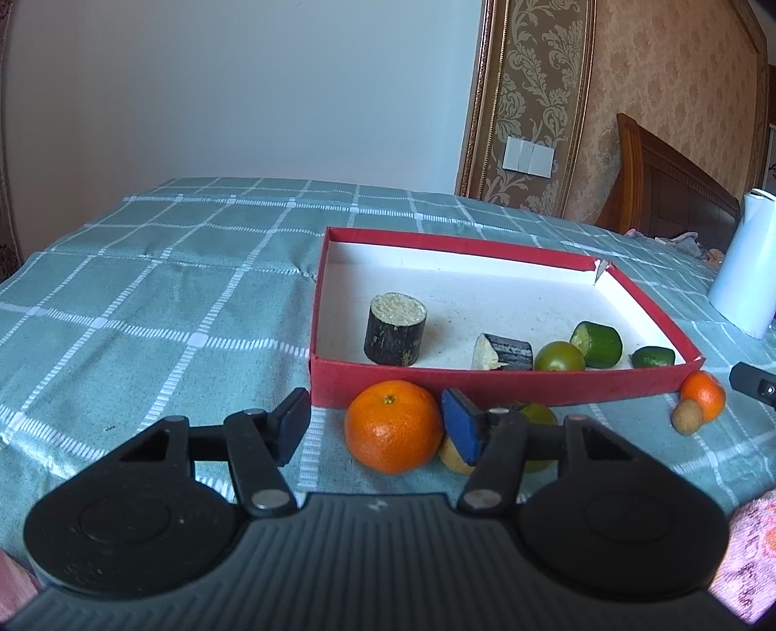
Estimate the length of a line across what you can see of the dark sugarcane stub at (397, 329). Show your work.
Real size ≈ 3.1 cm
Opposite edges: (367, 325), (422, 334)
Size in pixels = sqrt((422 - 367)^2 + (334 - 325)^2) = 56 px
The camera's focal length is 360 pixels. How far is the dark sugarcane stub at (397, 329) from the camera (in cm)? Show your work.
Distance = focal length * real size / size in pixels = 360 * 3.1 / 56 = 19.9 cm
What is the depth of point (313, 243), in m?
0.363
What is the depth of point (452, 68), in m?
0.712
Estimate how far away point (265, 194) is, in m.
0.517
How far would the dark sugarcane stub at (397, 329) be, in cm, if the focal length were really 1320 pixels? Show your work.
Distance = focal length * real size / size in pixels = 1320 * 3.1 / 56 = 73.1 cm
